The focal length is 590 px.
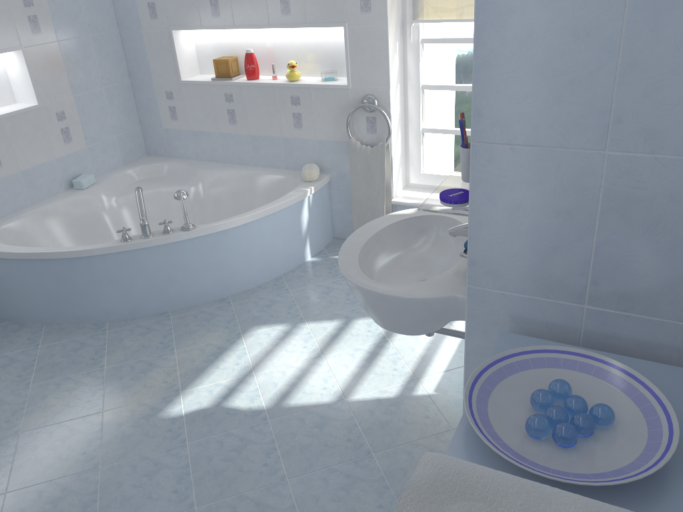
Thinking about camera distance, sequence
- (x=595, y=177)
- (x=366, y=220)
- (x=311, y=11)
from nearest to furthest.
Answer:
(x=595, y=177), (x=311, y=11), (x=366, y=220)

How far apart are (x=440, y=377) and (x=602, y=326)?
1.42 metres

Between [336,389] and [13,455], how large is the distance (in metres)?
1.33

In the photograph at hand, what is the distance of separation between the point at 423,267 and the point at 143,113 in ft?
9.84

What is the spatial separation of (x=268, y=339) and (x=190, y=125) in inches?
73.9

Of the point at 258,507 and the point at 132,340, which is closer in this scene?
the point at 258,507

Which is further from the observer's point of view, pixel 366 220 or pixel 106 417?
pixel 366 220

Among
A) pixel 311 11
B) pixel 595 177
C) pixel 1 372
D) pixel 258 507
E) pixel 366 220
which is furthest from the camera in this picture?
pixel 366 220

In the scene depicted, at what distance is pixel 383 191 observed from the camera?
3.54 metres

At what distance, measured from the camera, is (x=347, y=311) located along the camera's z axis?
10.3 feet

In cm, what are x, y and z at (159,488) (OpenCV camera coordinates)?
(-66, 85, 216)

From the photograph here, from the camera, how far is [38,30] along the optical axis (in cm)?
351

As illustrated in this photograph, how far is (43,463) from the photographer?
232cm

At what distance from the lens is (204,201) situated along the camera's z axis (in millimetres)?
3976

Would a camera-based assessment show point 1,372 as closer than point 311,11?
Yes

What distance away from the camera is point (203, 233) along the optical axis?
3144 millimetres

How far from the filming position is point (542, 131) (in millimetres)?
1120

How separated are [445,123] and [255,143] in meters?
1.26

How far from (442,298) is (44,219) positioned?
9.56ft

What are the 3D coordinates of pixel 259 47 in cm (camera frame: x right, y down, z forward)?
(-53, -135, 381)

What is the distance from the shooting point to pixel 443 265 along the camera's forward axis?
2027 mm

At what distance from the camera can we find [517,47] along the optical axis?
3.53ft

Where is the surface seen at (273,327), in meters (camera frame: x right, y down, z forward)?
(-0.35, 0.37, 3.06)
